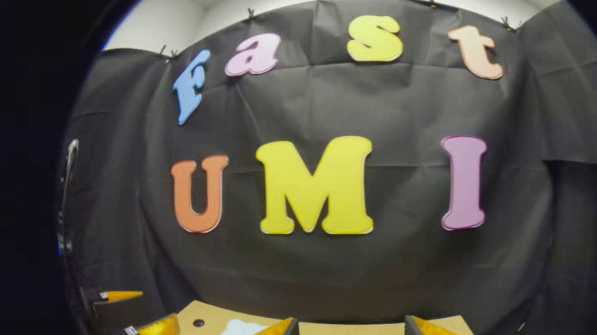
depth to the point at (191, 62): 1011 millimeters.
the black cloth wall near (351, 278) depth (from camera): 661 millimeters.
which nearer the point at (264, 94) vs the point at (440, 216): The point at (440, 216).
